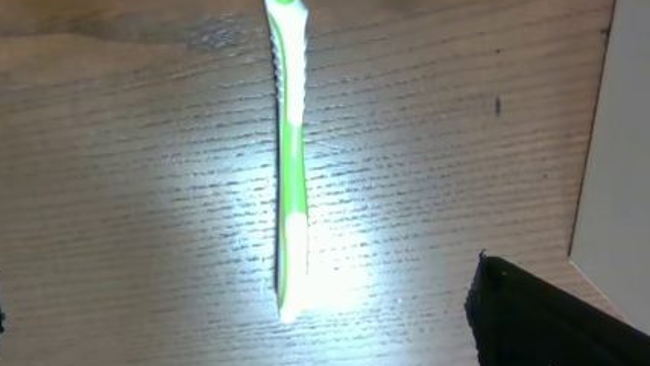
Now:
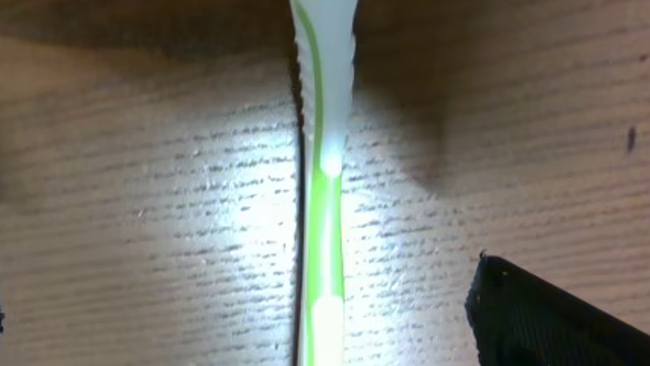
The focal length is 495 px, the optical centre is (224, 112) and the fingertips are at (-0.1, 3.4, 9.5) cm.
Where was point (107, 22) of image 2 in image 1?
[153, 26]
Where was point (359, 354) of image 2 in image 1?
[321, 267]
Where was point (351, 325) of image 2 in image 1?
[316, 244]
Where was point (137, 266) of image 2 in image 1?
[165, 196]
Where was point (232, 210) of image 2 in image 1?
[231, 155]
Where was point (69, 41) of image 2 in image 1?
[128, 39]
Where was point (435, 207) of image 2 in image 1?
[369, 154]
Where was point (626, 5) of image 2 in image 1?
[482, 17]
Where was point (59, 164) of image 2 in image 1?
[117, 122]
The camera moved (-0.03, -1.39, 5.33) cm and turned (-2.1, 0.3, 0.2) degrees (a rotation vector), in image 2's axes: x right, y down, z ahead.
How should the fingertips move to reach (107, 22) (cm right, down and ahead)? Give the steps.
Match in image 1: (153, 26)
Lens distortion: small
Without the rotation = (153, 26) rotated by (2.1, -0.3, -0.2) degrees = (150, 7)
Parallax in x = 150 - 107 = 43 px
Pixels from centre = 150 - 224 = -74 px
Depth = (focal length · move right - pixels from centre · move ahead) / parallax = (495 · (-0.03) - (-74) · 5.33) / 43 = (-14.85 - (-394.42)) / 43 = 379.57 / 43 = 8.8 cm
Right of the camera = (x - centre x) · depth / focal length = (107 - 224) · 8.8 / 495 = -2.1 cm
Down from the camera = (y - centre y) · depth / focal length = (22 - 112) · 8.8 / 495 = -1.6 cm
From the fingertips = (right, down, depth) - fingertips = (-2.1, -1.6, 8.8) - (-0.1, 3.4, 9.5) = (-2.0, -5.0, -0.7) cm
Between the fingers? no
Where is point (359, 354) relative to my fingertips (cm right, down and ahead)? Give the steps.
Match in image 1: (321, 267)
Lens distortion: small
Without the rotation = (321, 267) rotated by (2.1, -0.3, -0.2) degrees = (318, 247)
Parallax in y = 247 - 354 = -107 px
Pixels from centre = 247 - 112 = 135 px
Depth = (focal length · move down - pixels from centre · move ahead) / parallax = (495 · (-1.39) - 135 · 5.33) / (-107) = (-688.05 - 719.55) / (-107) = -1407.6 / (-107) = 13.2 cm
Right of the camera = (x - centre x) · depth / focal length = (359 - 224) · 13.2 / 495 = 3.6 cm
Down from the camera = (y - centre y) · depth / focal length = (354 - 112) · 13.2 / 495 = 6.5 cm
From the fingertips = (right, down, depth) - fingertips = (3.6, 6.5, 13.2) - (-0.1, 3.4, 9.5) = (3.7, 3.1, 3.7) cm
Between the fingers? no
